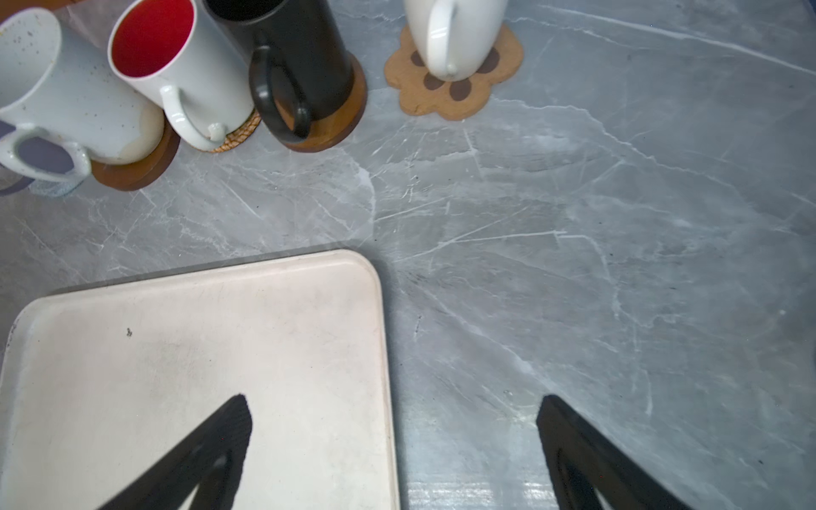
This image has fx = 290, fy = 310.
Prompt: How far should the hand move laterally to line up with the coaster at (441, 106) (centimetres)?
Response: right by 3.6cm

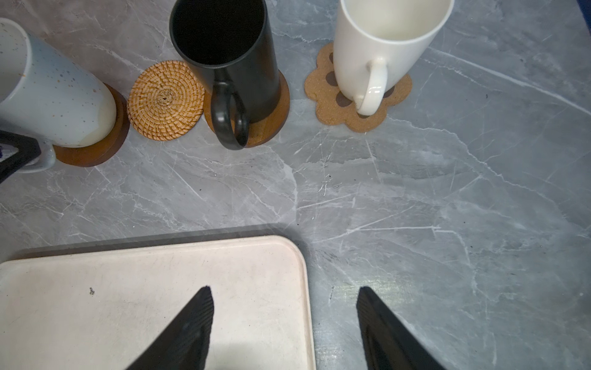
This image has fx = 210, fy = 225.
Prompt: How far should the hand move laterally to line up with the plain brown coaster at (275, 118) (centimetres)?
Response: left by 1.9cm

